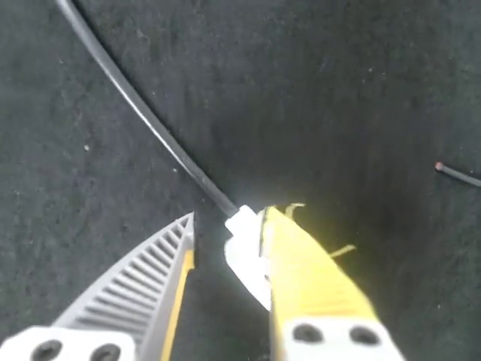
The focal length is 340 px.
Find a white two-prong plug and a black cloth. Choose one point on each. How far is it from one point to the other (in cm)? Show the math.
White two-prong plug: at (245, 256), depth ≈ 13.5 cm
Black cloth: at (361, 91), depth ≈ 12.8 cm
Offset across the image ≈ 7.7 cm
Depth offset = 13.5 - 12.8 = 0.7 cm
Distance = √(offset across the image² + depth offset²) = √(7.7² + 0.7²) = 7.7 cm
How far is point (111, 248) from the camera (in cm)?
13.3
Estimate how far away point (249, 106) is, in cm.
12.5
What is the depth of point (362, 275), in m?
0.149
